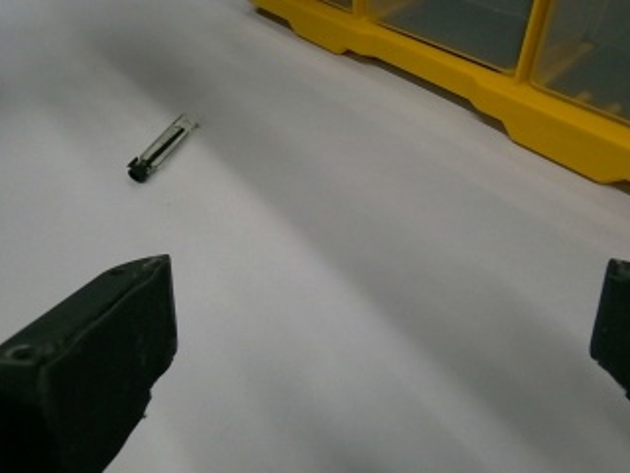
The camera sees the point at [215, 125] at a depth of 0.262 meters.
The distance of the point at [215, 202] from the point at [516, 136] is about 0.159 meters.
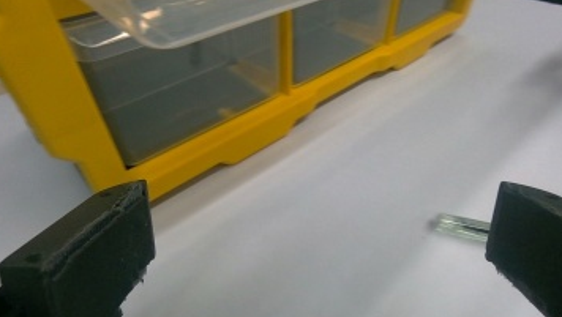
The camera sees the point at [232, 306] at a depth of 0.160 meters.
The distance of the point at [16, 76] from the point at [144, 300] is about 0.109 meters.
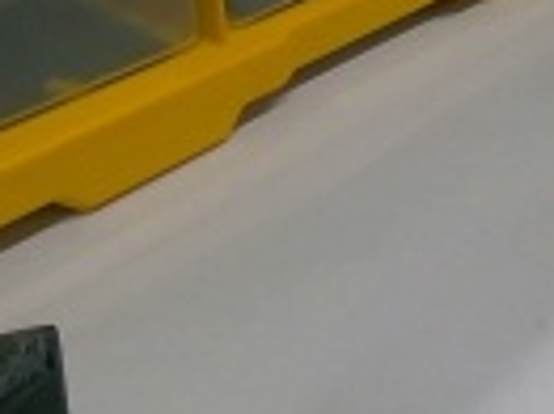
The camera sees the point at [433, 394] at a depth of 0.199 meters.
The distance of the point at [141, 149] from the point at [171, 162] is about 0.012 meters.
